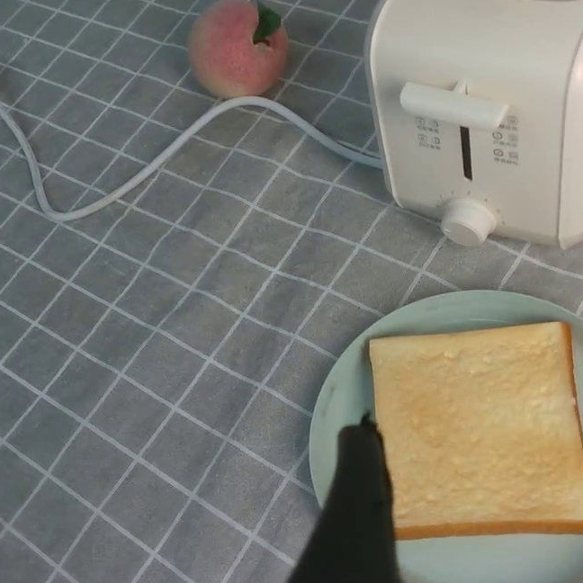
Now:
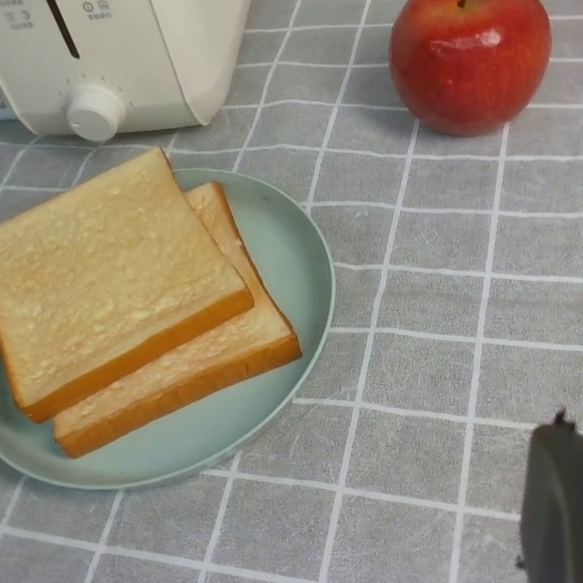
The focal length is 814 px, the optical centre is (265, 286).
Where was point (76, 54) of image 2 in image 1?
[469, 176]
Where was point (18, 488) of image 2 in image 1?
hidden
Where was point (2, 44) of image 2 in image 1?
[404, 150]
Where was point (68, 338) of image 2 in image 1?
[408, 454]
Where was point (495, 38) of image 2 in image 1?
out of view
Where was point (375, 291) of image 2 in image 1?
out of view
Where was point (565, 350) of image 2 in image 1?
out of view
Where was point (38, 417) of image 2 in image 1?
hidden
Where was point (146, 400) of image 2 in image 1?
[460, 528]
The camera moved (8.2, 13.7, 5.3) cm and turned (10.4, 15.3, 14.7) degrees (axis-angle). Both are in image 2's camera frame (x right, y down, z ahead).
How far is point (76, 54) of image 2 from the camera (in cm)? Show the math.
Match in image 1: (469, 176)
Lens distortion: small
Without the rotation = (469, 176) rotated by (-10.4, -15.3, -14.7) degrees = (234, 306)
Shift in y = 306 - 54 = 252 px
Pixels from centre = 306 - 286 = 20 px
Depth = (focal length * move down - pixels from centre * move ahead) / shift = (814 * 13.7 - 20 * 5.3) / 252 = (11151.8 - 106) / 252 = 11045.8 / 252 = 43.8 cm
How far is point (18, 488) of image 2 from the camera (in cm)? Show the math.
Match in image 1: hidden, so can't triangulate
Estimated depth ~ 37.1 cm
